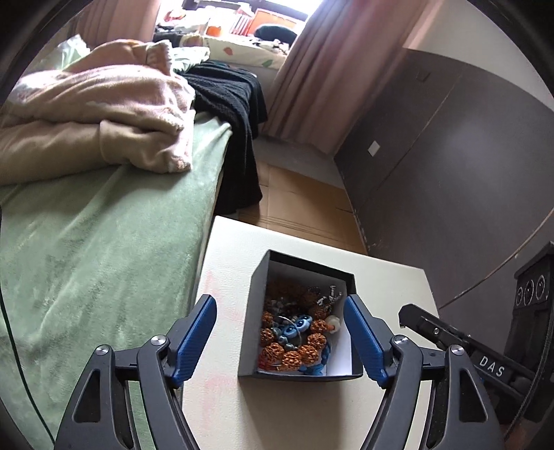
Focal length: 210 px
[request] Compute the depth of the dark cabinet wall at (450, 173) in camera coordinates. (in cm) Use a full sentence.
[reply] The dark cabinet wall at (450, 173) sits 63.5 centimeters from the camera.
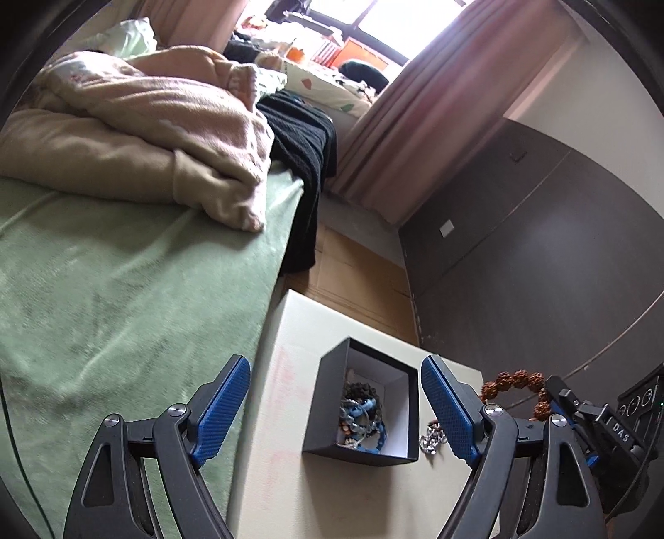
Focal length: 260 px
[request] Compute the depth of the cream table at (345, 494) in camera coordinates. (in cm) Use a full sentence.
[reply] The cream table at (345, 494) sits 19.9 centimeters from the camera.
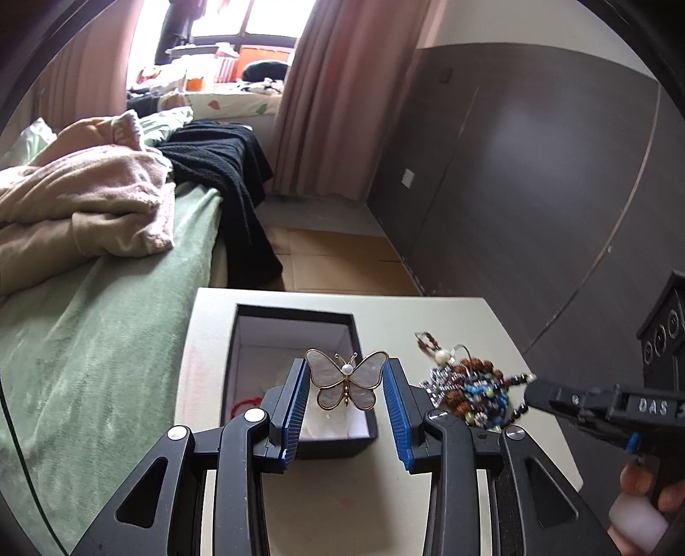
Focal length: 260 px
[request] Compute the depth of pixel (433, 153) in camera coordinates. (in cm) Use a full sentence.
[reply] Pixel (433, 153) sits 104.2 centimeters from the camera.
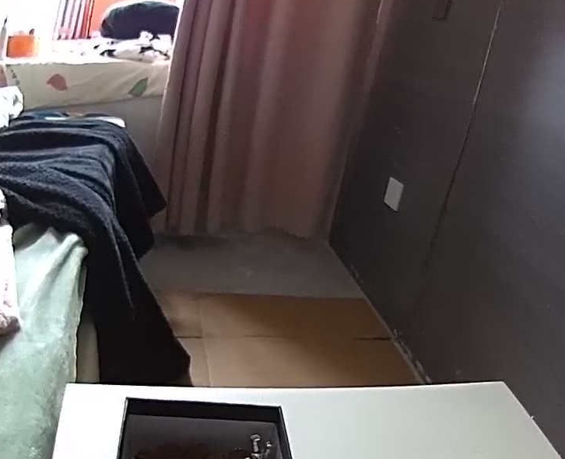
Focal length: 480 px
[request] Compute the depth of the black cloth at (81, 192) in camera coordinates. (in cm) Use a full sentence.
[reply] The black cloth at (81, 192) sits 72.1 centimeters from the camera.
